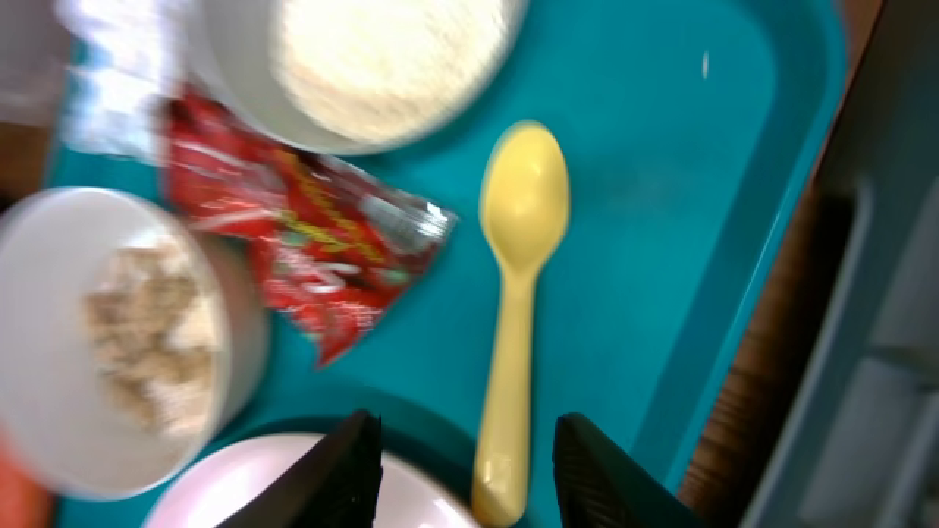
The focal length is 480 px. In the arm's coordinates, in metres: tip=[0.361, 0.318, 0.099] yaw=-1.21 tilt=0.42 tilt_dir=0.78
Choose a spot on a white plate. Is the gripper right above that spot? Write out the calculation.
White plate: pixel (220, 484)
Where the gripper would land: (508, 337)
Error right in the image ≈ -0.126 m
Error up in the image ≈ -0.071 m
Image right, in the arm's axes = (cos(yaw), sin(yaw)) = (cos(-1.21), sin(-1.21)) = (0.353, -0.936)
Image up, in the arm's axes = (-sin(yaw), cos(yaw)) = (0.936, 0.353)
Move = error right * image right + error up * image up = -0.126 * (0.353, -0.936) + (-0.071) * (0.936, 0.353) = (-0.111, 0.093) m
New position = tip + move = (0.361, 0.318) + (-0.111, 0.093) = (0.250, 0.411) m
Distance to move = sqrt((-0.111)^2 + 0.093^2) = 0.145 m
Lined up (within 0.02 m)? 0.145 >= 0.02, so no
